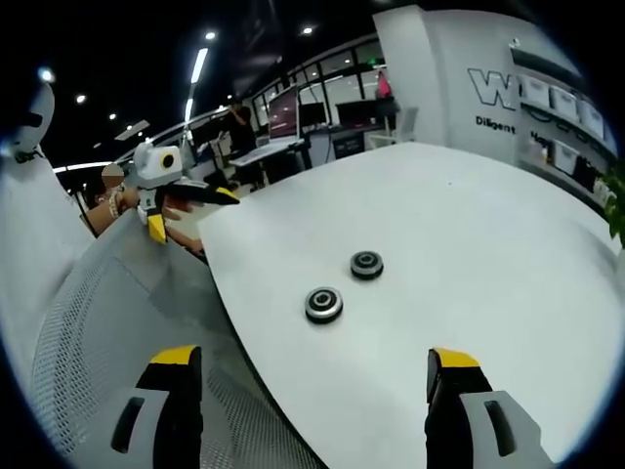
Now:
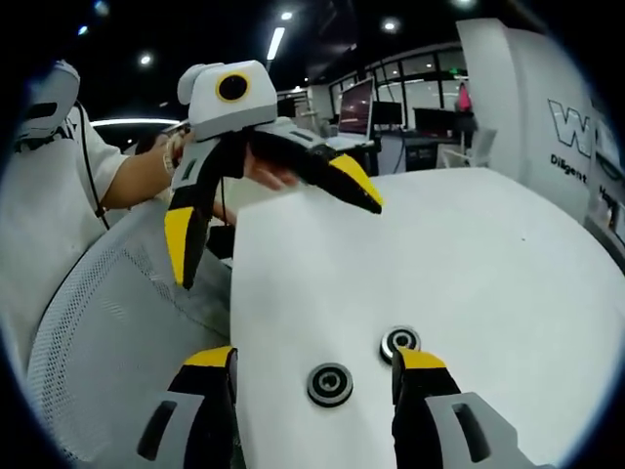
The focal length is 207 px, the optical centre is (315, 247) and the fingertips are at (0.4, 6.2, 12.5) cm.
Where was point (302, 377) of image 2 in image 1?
[298, 311]
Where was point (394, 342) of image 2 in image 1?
[359, 260]
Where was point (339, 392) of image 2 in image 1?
[332, 304]
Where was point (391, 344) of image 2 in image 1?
[358, 262]
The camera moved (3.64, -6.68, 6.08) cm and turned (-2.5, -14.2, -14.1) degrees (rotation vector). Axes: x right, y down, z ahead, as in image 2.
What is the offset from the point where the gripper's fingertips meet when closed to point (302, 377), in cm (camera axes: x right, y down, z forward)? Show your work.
Same point in image 1: (298, 311)
Lens distortion: too large to triangulate
Depth by eye ≈ 18.3 cm
Right of the camera ≈ -1.4 cm
Down from the camera ≈ 13.5 cm
Offset = (right, down, depth) - fingertips = (-1.4, 13.5, 18.3) - (0.4, 6.2, 12.5) = (-1.8, 7.3, 5.8) cm
Between the fingers? no
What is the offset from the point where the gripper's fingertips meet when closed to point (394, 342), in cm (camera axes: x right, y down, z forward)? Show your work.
Same point in image 1: (359, 260)
Lens distortion: too large to triangulate
Depth by eye ≈ 17.9 cm
Right of the camera ≈ 7.8 cm
Down from the camera ≈ 9.4 cm
Offset = (right, down, depth) - fingertips = (7.8, 9.4, 17.9) - (0.4, 6.2, 12.5) = (7.4, 3.2, 5.4) cm
Between the fingers? no
